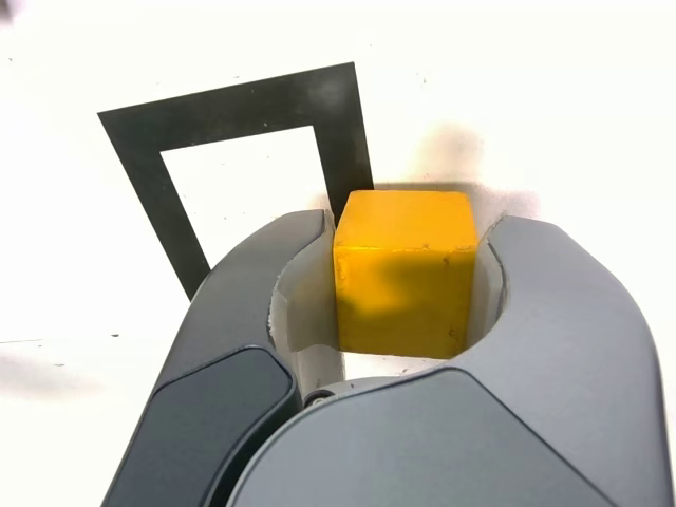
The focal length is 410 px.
In terms of distance to the camera, which is greater: the yellow cube at (402, 274) or the spot at pixel (216, 212)?
Answer:
the spot at pixel (216, 212)
For this image, is the spot at pixel (571, 327) less than 1.1 inches away from the camera?
Answer:
no
I want to know how far the spot at pixel (452, 112) is from the camera.
Answer:
5.5 inches
